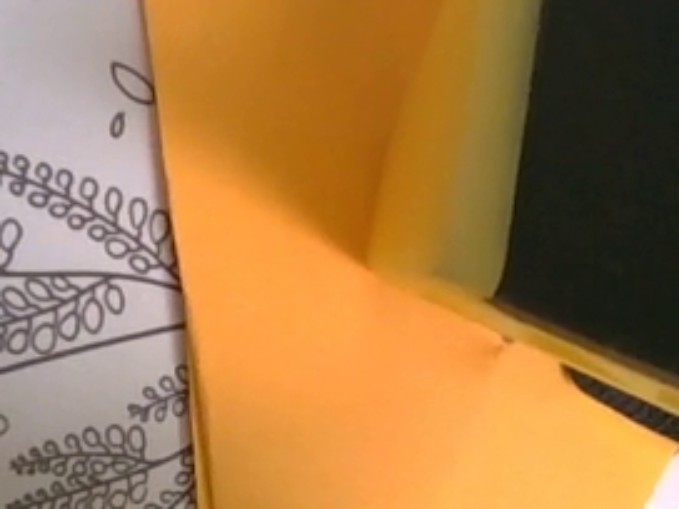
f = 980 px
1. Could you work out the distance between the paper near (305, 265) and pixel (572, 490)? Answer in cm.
4.8 centimeters
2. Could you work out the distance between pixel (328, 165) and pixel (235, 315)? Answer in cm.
1.9 centimeters
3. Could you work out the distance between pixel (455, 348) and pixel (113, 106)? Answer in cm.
4.5 centimeters
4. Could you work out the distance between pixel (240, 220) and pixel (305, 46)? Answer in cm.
1.9 centimeters
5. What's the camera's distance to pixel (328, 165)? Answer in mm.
97 millimeters
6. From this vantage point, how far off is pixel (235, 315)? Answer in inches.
3.5 inches
